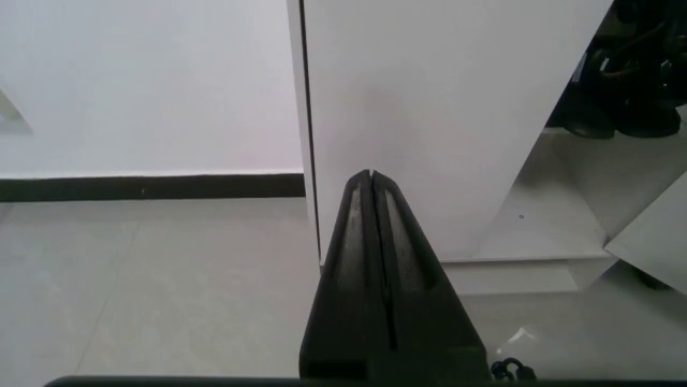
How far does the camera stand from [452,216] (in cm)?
40.3

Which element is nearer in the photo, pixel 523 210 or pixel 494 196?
pixel 494 196

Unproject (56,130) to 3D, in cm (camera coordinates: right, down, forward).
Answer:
(-47.2, -11.4, 57.0)

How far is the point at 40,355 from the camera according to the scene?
51.8cm

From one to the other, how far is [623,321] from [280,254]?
0.58 m

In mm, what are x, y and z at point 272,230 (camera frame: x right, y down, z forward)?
(-127, 58, 644)

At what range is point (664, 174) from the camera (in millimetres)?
402

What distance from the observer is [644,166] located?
430 mm

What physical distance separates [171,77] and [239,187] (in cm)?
22.4

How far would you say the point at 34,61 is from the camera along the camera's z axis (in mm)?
490

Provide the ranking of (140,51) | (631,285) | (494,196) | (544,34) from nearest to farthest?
(544,34), (494,196), (140,51), (631,285)

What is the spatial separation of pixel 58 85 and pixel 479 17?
0.59 meters

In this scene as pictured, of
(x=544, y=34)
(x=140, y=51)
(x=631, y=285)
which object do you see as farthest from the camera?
(x=631, y=285)

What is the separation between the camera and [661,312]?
0.57 m

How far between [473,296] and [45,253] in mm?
759

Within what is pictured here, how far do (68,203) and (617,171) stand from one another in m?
0.94

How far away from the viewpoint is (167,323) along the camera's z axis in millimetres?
547

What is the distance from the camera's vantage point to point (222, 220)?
65.5 cm

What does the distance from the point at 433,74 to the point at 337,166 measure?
11.9cm

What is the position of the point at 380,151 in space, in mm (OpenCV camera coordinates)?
(37, -45, 323)

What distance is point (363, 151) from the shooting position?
1.054 feet

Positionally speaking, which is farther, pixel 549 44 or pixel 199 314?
pixel 199 314

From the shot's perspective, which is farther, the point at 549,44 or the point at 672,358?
the point at 672,358
